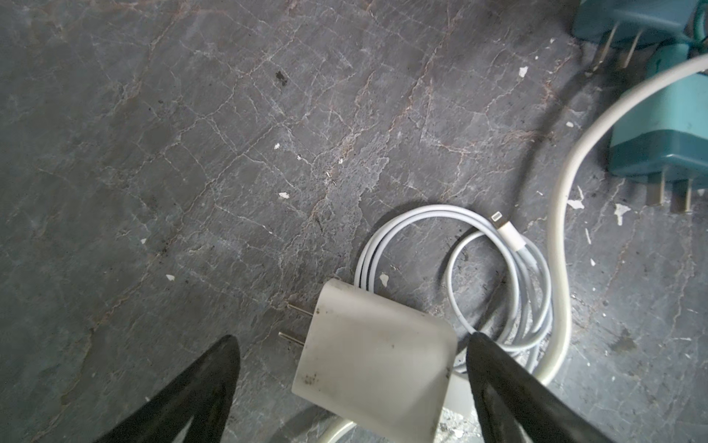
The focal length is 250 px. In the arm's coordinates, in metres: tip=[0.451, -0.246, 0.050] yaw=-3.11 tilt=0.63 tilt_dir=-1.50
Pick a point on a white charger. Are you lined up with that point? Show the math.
White charger: pixel (373, 360)
Spot straight below the gripper: (353, 342)
Offset right in the image ≈ 0.009 m
Offset up in the image ≈ -0.007 m
Image right, in the arm's axes = (cos(yaw), sin(yaw)) = (cos(-3.11), sin(-3.11)) = (-1.000, -0.032)
Image up, in the arm's axes = (-sin(yaw), cos(yaw)) = (0.032, -1.000)
Move = offset right × image right + offset up × image up = 0.009 × (-1.000, -0.032) + (-0.007) × (0.032, -1.000) = (-0.009, 0.007) m
New position = tip + move = (0.451, -0.246) + (-0.009, 0.007) = (0.442, -0.239) m
Distance to move = √((-0.009)² + 0.007²) = 0.011 m
Lined up (within 0.02 m)? 0.011 < 0.02, so yes
